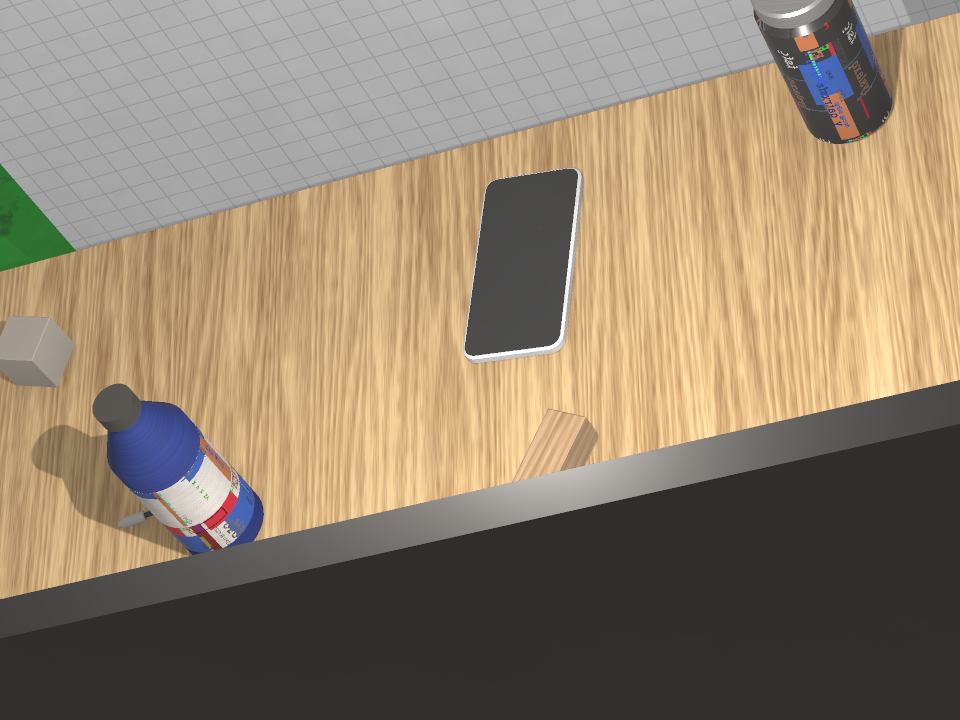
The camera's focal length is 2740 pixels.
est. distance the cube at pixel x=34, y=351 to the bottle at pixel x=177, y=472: 26 centimeters
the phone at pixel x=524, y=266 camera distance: 196 centimeters
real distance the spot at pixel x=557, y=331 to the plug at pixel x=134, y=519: 34 centimeters
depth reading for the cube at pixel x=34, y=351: 206 centimeters
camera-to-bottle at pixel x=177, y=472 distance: 185 centimeters
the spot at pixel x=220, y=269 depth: 209 centimeters
